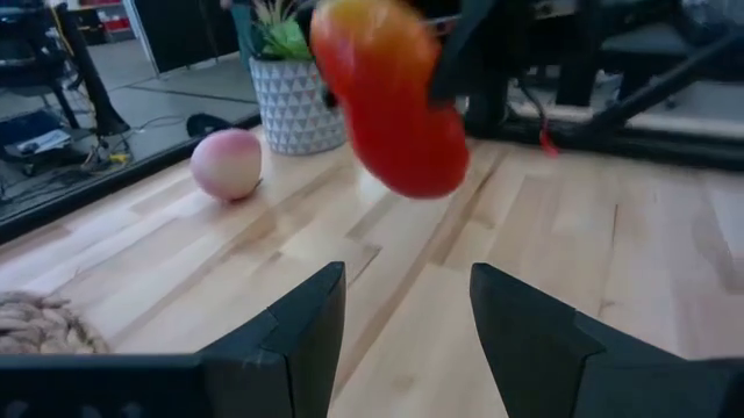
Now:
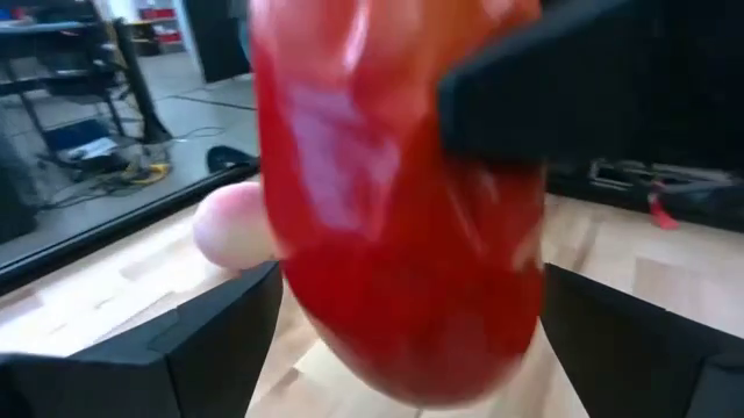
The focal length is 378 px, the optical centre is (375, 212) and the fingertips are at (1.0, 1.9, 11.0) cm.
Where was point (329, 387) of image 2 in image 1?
[302, 258]
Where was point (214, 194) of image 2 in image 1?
[208, 139]
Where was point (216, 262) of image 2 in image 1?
[213, 194]
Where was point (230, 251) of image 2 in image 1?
[225, 183]
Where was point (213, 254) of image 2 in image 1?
[211, 186]
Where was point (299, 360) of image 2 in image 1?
[281, 247]
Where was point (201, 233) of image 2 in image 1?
[201, 169]
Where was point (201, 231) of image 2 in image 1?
[201, 167]
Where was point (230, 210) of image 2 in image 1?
[227, 147]
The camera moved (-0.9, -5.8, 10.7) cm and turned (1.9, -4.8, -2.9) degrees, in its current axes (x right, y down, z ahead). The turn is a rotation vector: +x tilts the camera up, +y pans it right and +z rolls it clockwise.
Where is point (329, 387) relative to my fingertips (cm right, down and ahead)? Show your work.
Match in image 1: (302, 258)
Lens distortion: small
Without the rotation = (302, 258) rotated by (-1.9, 4.8, 2.9) degrees = (332, 267)
Disparity in y = 267 - 387 = -120 px
Pixels from centre = 267 - 212 = 55 px
Depth = (focal length × move down - pixels from centre × move ahead) / disparity = (378 × (-5.8) - 55 × 10.7) / (-120) = (-2192.4 - 588.5) / (-120) = -2780.9 / (-120) = 23.2 cm
Right of the camera = (x - centre x) × depth / focal length = (329 - 375) × 23.2 / 378 = -2.8 cm
Down from the camera = (y - centre y) × depth / focal length = (387 - 212) × 23.2 / 378 = 10.7 cm
From the fingertips = (right, down, depth) - fingertips = (-2.8, 10.7, 23.2) - (1.0, 1.9, 11.0) = (-3.8, 8.8, 12.2) cm
Would the fingertips close on that exact spot? no
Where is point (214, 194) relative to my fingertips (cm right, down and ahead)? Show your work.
Match in image 1: (208, 139)
Lens distortion: small
Without the rotation = (208, 139) rotated by (-1.9, 4.8, 2.9) degrees = (249, 147)
Disparity in y = 147 - 194 = -47 px
Pixels from centre = 147 - 212 = -65 px
Depth = (focal length × move down - pixels from centre × move ahead) / disparity = (378 × (-5.8) - (-65) × 10.7) / (-47) = (-2192.4 - (-695.5)) / (-47) = -1496.9 / (-47) = 31.8 cm
Right of the camera = (x - centre x) × depth / focal length = (214 - 375) × 31.8 / 378 = -13.5 cm
Down from the camera = (y - centre y) × depth / focal length = (194 - 212) × 31.8 / 378 = -1.5 cm
From the fingertips = (right, down, depth) - fingertips = (-13.5, -1.5, 31.8) - (1.0, 1.9, 11.0) = (-14.5, -3.4, 20.8) cm
Would the fingertips close on that exact spot? no
